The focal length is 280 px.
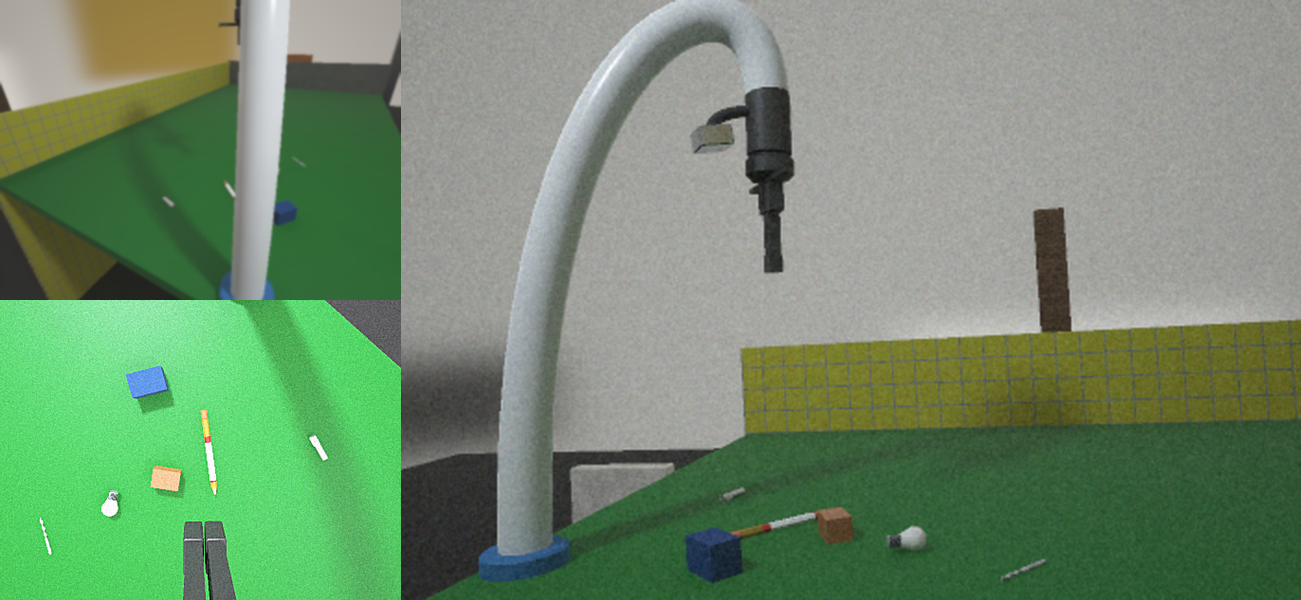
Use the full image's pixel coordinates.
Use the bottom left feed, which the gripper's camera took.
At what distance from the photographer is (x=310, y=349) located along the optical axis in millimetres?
440

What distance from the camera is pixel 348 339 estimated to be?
439mm

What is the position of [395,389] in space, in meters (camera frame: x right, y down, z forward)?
(0.314, -0.099, 0.452)

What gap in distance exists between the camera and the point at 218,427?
0.45 m

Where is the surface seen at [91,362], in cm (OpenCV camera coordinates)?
(-17.0, -13.6, 43.6)

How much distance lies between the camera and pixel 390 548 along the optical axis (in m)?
0.49

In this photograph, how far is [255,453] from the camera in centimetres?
46.1

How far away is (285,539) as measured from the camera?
0.48 metres

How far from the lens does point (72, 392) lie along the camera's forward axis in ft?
1.45

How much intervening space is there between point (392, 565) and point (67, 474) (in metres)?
0.58

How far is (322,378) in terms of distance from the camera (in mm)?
447

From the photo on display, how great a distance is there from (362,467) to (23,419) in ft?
1.83
